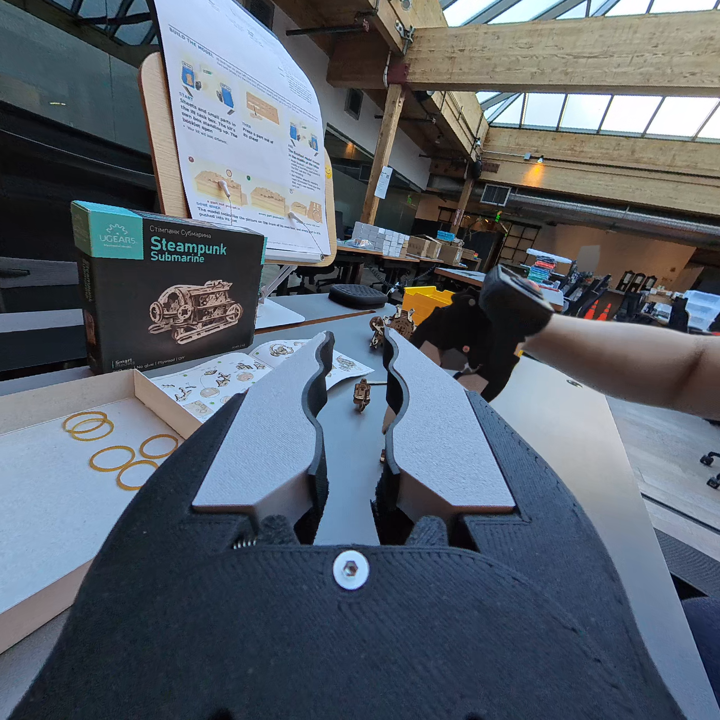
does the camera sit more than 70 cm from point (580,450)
No.
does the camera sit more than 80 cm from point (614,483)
No.
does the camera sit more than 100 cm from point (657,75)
Yes.
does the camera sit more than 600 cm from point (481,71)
No.
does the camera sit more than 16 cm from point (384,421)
Yes.
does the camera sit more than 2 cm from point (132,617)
Yes.
